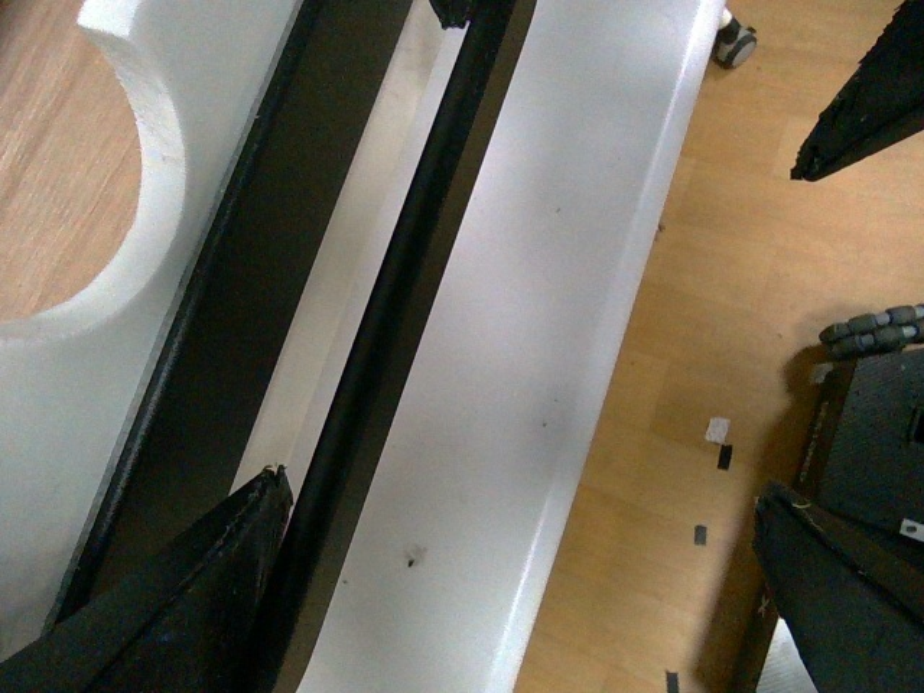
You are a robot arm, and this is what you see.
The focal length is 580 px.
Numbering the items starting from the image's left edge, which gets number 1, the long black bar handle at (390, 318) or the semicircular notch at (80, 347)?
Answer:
the semicircular notch
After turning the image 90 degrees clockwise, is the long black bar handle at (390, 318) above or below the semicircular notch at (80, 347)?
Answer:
below
